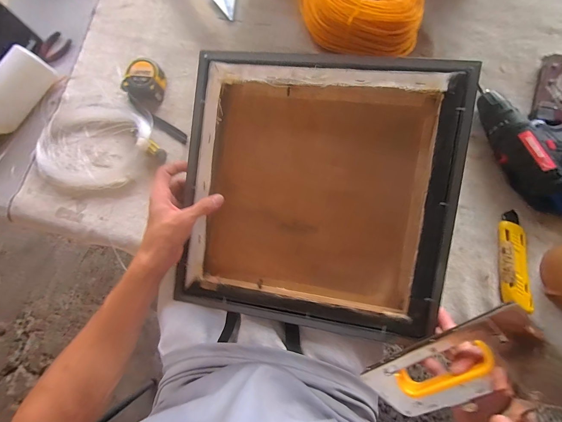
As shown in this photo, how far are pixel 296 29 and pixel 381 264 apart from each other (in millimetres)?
471

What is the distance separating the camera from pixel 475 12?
0.49m

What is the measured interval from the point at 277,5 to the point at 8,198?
628 mm

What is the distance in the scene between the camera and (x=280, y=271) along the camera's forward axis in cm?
35.4

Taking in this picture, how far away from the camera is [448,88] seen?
0.29 metres

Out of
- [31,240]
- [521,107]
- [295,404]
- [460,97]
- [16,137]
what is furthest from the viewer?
[31,240]

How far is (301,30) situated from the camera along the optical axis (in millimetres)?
508

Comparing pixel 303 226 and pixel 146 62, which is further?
pixel 146 62

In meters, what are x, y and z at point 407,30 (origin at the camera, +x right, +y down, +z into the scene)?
(0.207, -0.295, 0.426)

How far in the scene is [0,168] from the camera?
0.46 m

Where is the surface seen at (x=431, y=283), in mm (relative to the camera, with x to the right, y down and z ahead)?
(177, 86, 306)

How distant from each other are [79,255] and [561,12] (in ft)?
5.58

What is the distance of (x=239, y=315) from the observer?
0.44 metres

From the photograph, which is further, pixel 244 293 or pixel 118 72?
pixel 118 72

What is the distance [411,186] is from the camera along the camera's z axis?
1.068 ft

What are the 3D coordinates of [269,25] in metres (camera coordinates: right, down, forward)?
(-0.023, -0.371, 0.523)

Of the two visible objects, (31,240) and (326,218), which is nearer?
(326,218)

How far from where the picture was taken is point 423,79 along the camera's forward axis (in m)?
0.30

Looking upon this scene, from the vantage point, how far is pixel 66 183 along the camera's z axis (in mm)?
467

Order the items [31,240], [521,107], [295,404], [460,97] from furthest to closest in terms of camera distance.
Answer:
[31,240], [521,107], [295,404], [460,97]

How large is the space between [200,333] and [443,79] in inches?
19.47

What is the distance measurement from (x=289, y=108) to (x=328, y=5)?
226 mm

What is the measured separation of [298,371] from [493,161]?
449 millimetres
